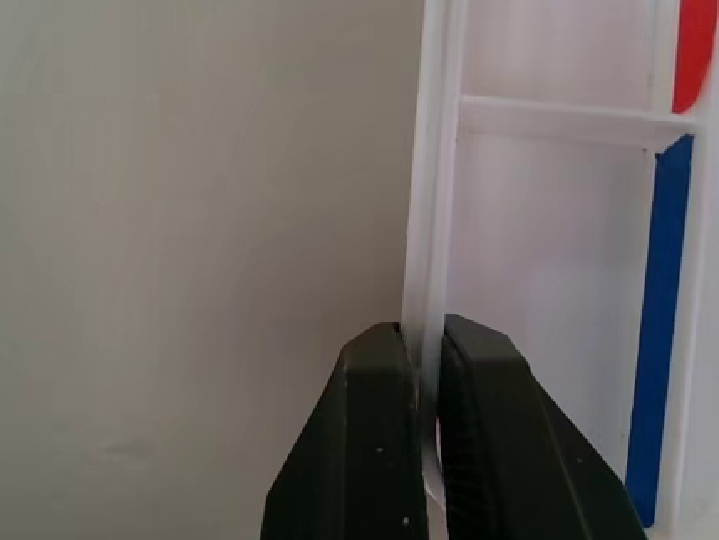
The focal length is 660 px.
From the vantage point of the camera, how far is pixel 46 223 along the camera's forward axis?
4.36 inches

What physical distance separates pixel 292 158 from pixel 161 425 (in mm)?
49

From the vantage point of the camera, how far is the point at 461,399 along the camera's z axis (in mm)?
72

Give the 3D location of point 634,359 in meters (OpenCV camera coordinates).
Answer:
(0.047, 0.016, 0.113)

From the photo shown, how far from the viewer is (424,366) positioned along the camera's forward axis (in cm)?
9.0

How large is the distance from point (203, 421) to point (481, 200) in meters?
0.06

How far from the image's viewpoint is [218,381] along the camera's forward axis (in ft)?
0.35

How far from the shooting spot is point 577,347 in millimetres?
112

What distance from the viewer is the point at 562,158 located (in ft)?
0.37

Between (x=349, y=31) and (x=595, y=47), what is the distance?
0.04 m

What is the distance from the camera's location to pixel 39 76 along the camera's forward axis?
4.48 inches

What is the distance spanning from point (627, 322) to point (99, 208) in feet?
0.30

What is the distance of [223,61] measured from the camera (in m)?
0.12

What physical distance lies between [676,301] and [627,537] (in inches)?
2.53

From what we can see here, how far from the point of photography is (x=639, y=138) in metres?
0.11

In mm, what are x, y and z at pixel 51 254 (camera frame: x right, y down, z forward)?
(-51, -3, 110)

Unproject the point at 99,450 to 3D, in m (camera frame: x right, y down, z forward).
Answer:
(-0.042, 0.029, 0.105)
